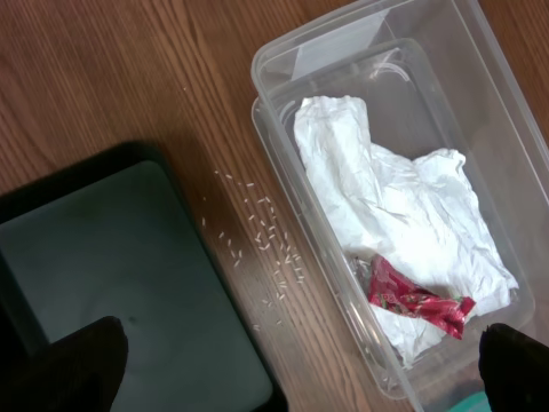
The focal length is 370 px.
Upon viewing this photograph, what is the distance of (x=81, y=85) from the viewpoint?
13.76 inches

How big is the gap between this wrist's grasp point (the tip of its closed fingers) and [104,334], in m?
0.05

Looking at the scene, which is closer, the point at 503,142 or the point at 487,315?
the point at 503,142

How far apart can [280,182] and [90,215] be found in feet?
0.56

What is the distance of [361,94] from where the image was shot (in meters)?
0.37

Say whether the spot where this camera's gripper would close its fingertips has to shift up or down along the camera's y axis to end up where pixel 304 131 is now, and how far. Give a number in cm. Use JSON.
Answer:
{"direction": "up", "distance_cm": 10.4}

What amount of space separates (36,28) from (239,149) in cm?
20.9

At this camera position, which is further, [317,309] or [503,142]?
[317,309]

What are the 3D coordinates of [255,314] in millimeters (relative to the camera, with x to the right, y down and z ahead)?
(-17, 102, 352)

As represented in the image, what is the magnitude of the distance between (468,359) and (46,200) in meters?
0.42

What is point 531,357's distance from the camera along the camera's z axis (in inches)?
2.82

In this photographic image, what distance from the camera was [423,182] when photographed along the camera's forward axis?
34.7 cm

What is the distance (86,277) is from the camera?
34.0cm

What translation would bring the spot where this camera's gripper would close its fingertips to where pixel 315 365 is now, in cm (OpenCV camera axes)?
(3.3, 12.0, 26.0)

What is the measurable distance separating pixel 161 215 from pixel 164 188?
0.03m

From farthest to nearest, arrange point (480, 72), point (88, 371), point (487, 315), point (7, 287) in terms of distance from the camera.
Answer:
point (487, 315)
point (7, 287)
point (480, 72)
point (88, 371)

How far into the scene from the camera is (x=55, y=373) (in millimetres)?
73

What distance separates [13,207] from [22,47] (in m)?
0.14

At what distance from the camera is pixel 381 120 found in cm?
36.7

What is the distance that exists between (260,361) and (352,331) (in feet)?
0.31

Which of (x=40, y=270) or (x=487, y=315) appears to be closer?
(x=40, y=270)

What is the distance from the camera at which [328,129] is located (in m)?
0.33

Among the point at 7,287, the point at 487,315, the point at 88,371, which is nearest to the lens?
the point at 88,371

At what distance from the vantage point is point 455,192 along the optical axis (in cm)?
35.4

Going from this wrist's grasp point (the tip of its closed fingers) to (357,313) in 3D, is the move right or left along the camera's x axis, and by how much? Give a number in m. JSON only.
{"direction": "right", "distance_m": 0.070}

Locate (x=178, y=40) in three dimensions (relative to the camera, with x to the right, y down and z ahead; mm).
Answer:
(-89, -156, 358)

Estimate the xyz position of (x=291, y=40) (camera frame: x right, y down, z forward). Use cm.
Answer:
(1.2, -11.7, 26.2)
